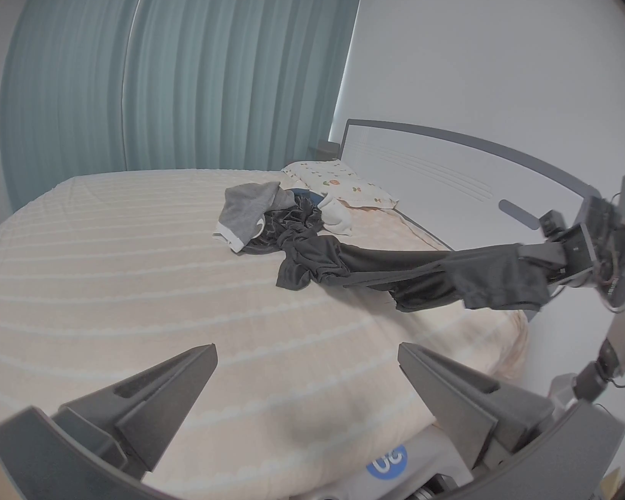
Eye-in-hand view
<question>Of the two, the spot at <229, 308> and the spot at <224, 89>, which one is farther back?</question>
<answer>The spot at <224, 89></answer>
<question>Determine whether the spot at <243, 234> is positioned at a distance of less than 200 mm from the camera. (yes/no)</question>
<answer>No</answer>
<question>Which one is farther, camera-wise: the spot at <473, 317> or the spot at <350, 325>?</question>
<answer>The spot at <473, 317></answer>
